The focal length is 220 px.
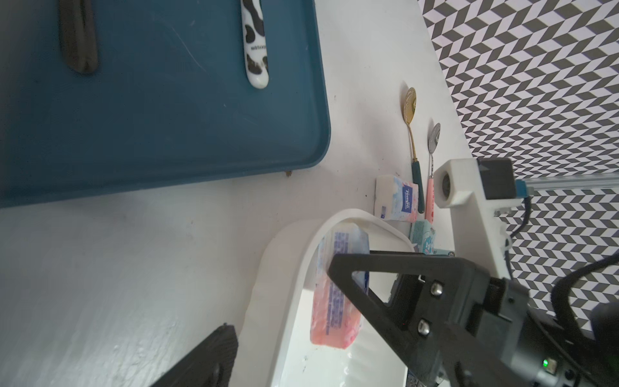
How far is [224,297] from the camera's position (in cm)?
15.5

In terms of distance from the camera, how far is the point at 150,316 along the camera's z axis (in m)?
0.126

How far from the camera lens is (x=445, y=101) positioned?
19.22 inches

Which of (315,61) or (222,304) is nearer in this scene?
(222,304)

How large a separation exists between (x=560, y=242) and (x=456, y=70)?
0.609 meters

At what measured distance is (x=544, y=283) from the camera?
0.660 meters

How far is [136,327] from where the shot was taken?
12.2cm

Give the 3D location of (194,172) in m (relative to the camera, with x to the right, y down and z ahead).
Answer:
(-0.083, -0.019, 0.137)

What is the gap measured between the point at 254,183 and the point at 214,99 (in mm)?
59

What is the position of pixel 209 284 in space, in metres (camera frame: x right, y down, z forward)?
(-0.079, 0.052, 0.148)

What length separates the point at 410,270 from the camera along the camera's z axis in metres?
0.132

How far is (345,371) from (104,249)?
237 mm

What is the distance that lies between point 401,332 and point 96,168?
183 mm

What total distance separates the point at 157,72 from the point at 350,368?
0.953 ft

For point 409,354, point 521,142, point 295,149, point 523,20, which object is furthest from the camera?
point 521,142

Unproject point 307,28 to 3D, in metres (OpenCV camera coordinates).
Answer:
(-0.016, -0.150, 0.196)

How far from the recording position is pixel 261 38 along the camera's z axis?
0.152m

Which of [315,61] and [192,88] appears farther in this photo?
[315,61]

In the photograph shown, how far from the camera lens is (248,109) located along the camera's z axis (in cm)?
16.2

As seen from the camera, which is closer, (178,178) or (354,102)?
(178,178)

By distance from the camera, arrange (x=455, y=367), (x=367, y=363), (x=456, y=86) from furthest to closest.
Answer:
(x=456, y=86), (x=367, y=363), (x=455, y=367)

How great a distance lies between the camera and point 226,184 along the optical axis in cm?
15.5

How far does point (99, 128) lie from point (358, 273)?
16.5cm
